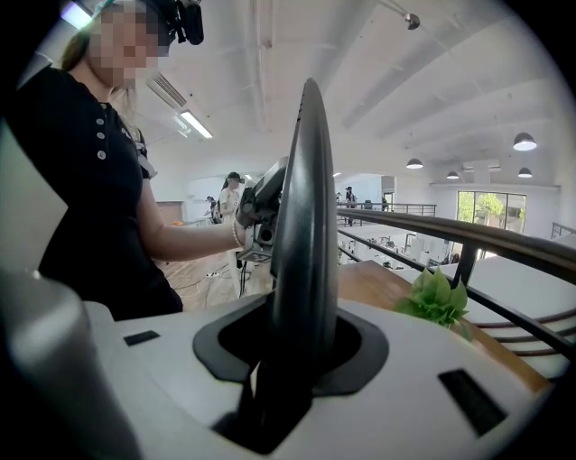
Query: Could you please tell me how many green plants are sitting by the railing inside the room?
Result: There is one green plant by the railing.
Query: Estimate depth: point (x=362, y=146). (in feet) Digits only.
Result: 12.1
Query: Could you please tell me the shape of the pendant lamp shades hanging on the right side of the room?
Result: The pendant lamp shades are dome-shaped.
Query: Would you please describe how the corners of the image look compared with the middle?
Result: The corners are dark, while the middle of the image is bright.
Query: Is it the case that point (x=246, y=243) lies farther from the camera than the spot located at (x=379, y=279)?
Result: no
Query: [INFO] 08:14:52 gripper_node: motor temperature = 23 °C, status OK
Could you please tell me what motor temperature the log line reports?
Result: 23 °C
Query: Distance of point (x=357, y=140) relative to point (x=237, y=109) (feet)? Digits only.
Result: 11.8
